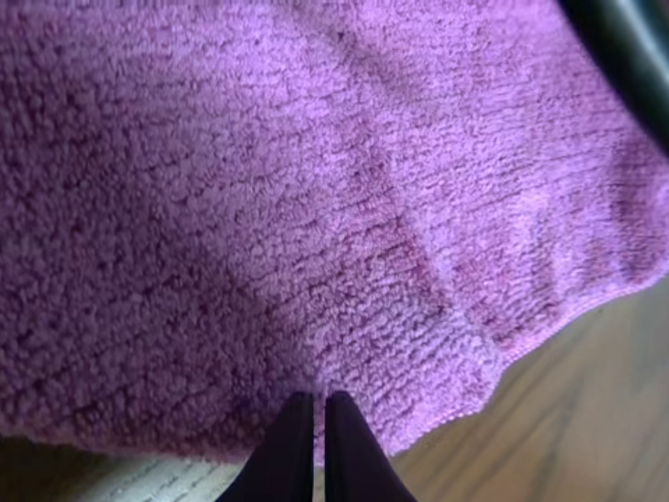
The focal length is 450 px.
**Less than 3.3 cm from the camera: is that where the surface at (59, 396) is? Answer in JSON.**
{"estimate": false}

**Find the depth of the surface at (13, 462). I need it in centimetres. Answer in JSON.**
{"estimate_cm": 8.2}

**For this image, is the camera closer to the surface at (329, 258) or not, when compared with the surface at (22, 138)? Answer in JSON.**
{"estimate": false}

**Of the surface at (158, 467) and the surface at (612, 413), which is a longer way from the camera? Answer in JSON.**
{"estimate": "surface at (612, 413)"}

**From this vantage point, how far off is the surface at (74, 363)? I need it in centimetres. Answer in JSON.**
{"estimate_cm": 7.9}

